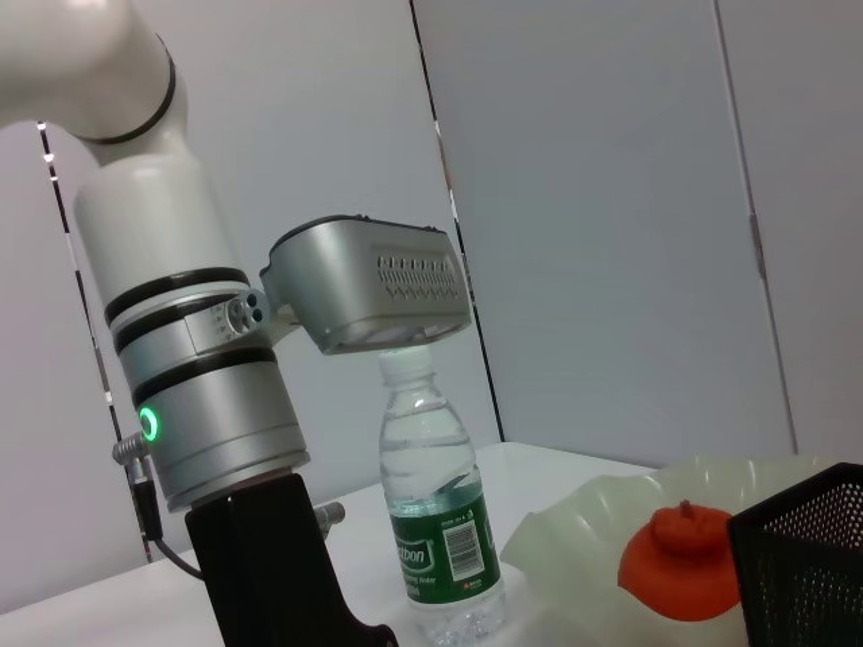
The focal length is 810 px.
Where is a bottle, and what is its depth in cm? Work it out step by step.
Location: (429, 472)
Edge pixels: (389, 507), (482, 486)
Size in the image = √((482 - 389)² + (507 - 486)²) = 95 px
Physical size ≈ 5.8 cm
Depth = focal length × physical size / size in the image = 810 × 5.8 / 95 = 49.5 cm
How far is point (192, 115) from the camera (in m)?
0.833
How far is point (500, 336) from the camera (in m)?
0.931
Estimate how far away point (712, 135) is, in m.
0.612
